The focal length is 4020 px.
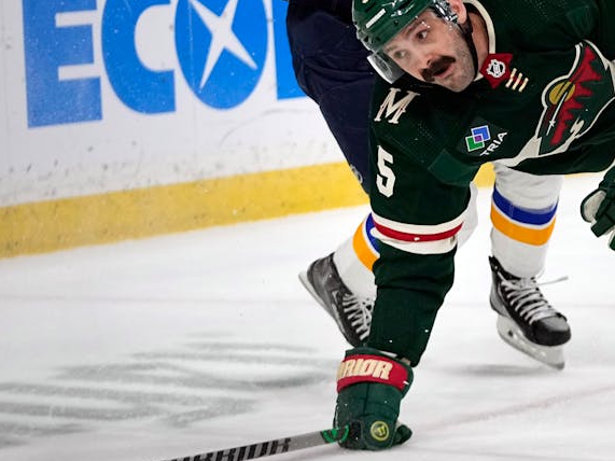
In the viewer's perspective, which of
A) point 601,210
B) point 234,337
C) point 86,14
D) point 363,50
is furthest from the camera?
point 86,14

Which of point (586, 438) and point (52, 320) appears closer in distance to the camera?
point (586, 438)

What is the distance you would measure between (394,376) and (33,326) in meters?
2.79

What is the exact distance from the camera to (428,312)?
6.15 metres

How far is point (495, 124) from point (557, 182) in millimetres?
1482

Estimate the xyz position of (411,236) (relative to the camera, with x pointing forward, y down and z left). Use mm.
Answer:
(6027, 9, -157)

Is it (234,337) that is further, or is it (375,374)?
(234,337)

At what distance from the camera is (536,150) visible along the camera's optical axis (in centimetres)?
622

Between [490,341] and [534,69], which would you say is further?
[490,341]

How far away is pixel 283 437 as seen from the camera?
6.59 m

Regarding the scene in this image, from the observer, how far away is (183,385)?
7556mm

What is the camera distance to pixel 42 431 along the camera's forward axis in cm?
690

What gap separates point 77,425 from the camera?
6.97 meters

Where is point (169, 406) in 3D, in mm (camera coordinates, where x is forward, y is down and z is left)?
(7229, 315, 247)

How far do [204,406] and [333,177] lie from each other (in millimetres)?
5060

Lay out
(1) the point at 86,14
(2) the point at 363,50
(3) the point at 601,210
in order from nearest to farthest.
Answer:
(3) the point at 601,210
(2) the point at 363,50
(1) the point at 86,14

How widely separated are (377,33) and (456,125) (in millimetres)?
413

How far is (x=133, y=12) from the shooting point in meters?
11.2

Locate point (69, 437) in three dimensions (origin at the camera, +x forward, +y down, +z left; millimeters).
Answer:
(6797, 349, 400)

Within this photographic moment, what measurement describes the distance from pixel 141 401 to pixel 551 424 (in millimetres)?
960

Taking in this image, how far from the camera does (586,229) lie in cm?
1094

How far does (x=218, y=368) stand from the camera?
7.82 m

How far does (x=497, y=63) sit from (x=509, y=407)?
1.29m
